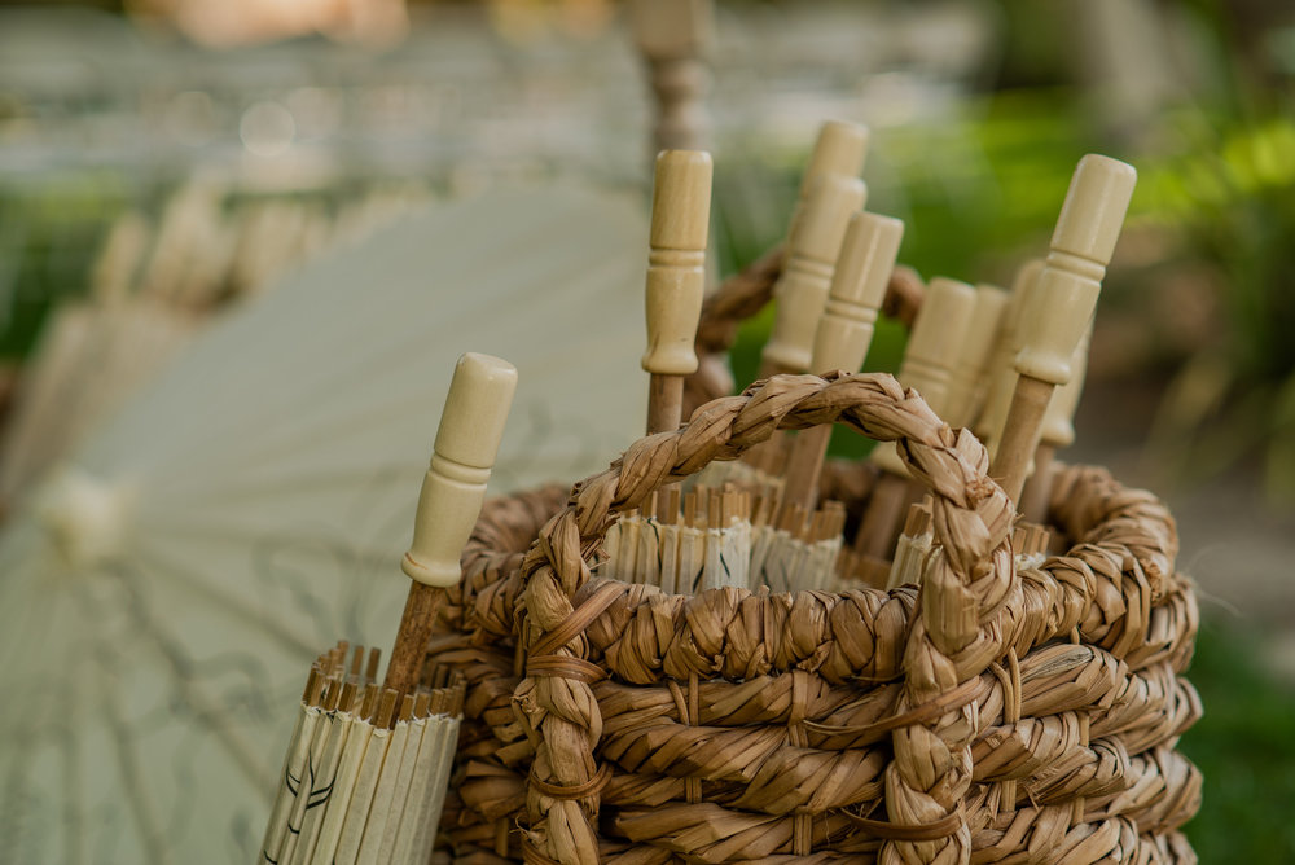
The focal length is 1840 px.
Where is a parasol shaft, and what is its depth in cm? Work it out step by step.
Pixel: (451, 500)
Edges: (399, 692), (490, 358)
Span in pixels = sqrt((490 - 399)^2 + (692 - 358)^2) = 346 px
Real span ≈ 12.5 cm
Depth = focal length * real span / span in pixels = 1840 * 12.5 / 346 = 66.5 cm
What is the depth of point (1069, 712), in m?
0.649
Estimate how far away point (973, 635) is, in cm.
61.1
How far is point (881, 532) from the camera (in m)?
0.809
